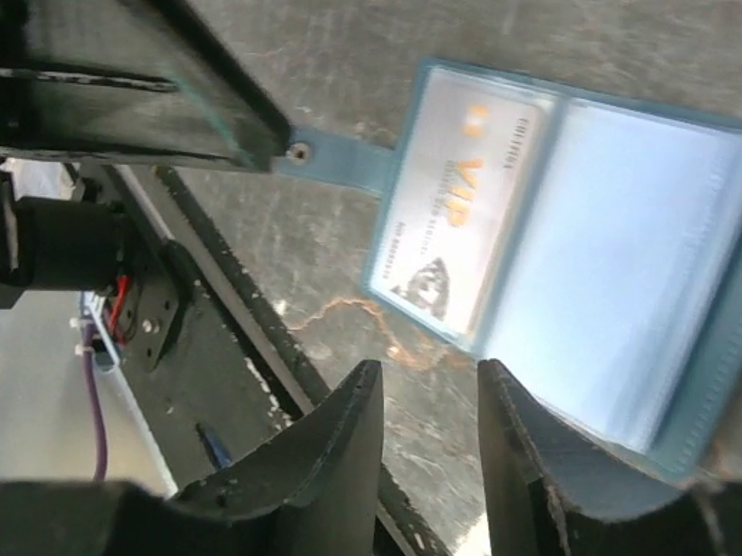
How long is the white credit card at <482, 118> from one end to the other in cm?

The true length of the white credit card at <482, 118>, not its pixel size, is 9.4 centimetres.

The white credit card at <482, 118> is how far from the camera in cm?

In camera coordinates, the white credit card at <482, 118> has a depth of 22.7 centimetres.

